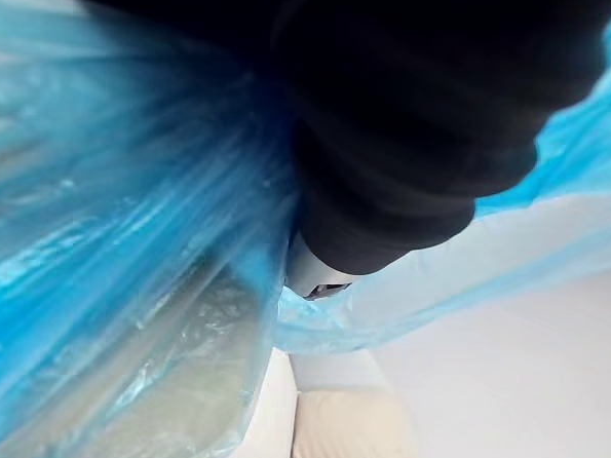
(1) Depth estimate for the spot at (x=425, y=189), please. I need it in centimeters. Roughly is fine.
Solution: 7 cm
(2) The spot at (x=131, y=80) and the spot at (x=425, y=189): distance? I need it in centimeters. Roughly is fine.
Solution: 9 cm
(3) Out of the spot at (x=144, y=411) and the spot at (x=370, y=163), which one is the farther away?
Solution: the spot at (x=144, y=411)
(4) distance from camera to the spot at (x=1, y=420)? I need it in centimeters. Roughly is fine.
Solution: 10 cm
